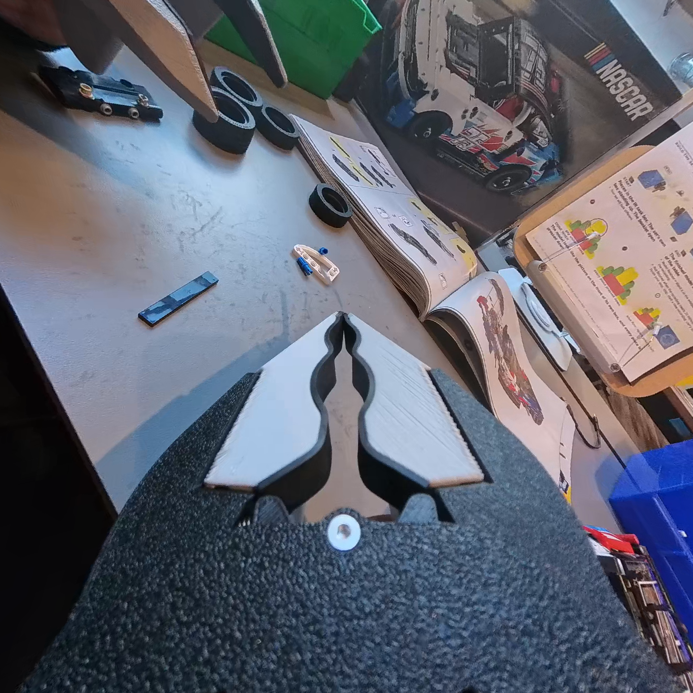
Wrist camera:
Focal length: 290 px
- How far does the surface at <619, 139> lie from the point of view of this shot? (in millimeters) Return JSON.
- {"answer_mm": 325}
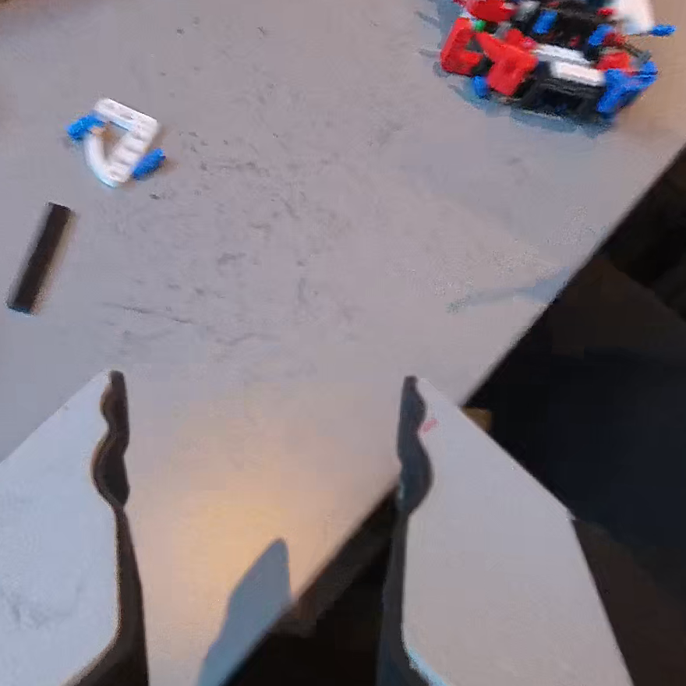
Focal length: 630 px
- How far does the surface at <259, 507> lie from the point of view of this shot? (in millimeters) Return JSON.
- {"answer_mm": 203}
